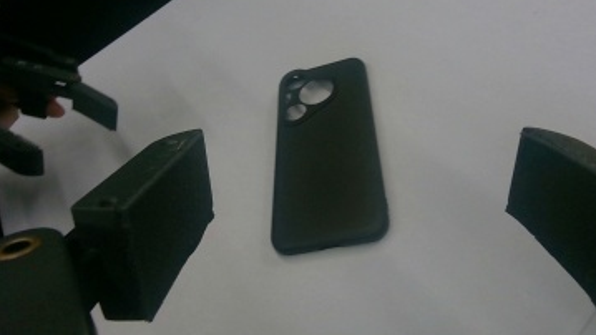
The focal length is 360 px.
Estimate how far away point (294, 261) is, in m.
0.229
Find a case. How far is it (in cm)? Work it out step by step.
Position in the image: (329, 155)
Edge pixels: (276, 163), (378, 147)
Apparent span = sqrt((378 - 276)^2 + (163 - 147)^2) = 103 px
Real span: about 7.6 cm
Depth = focal length * real span / apparent span = 360 * 7.6 / 103 = 26.6 cm
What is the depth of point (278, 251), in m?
0.231
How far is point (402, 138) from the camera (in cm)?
26.0
